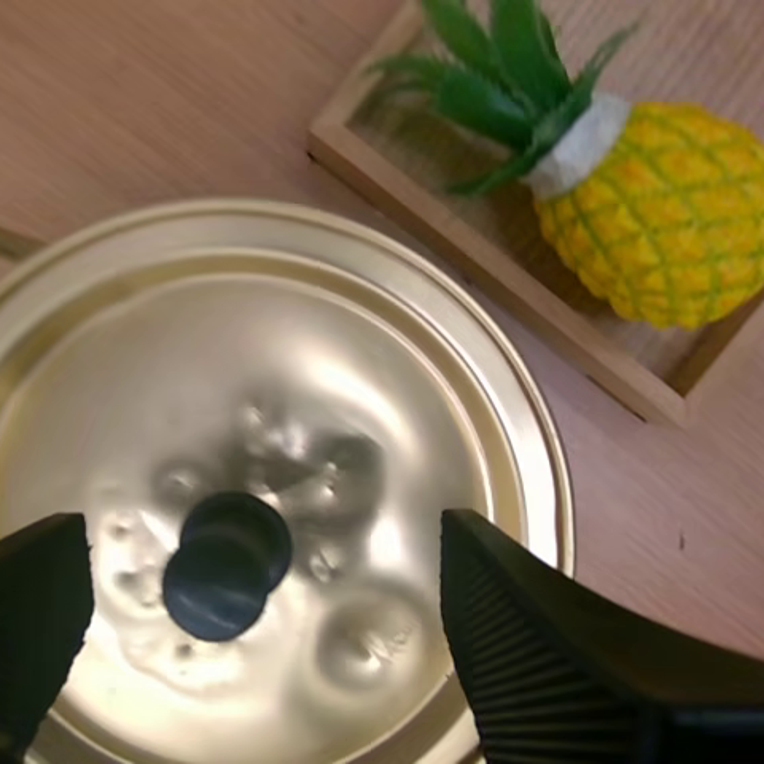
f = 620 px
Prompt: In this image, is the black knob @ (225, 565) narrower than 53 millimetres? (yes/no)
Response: yes

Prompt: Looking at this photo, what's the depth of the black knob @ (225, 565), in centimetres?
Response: ~12.4 centimetres

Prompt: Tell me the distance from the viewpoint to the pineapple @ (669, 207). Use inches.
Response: ~6.3 inches

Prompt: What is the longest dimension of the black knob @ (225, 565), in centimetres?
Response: ~3.3 centimetres

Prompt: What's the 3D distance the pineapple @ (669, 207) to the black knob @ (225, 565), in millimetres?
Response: ~141 millimetres

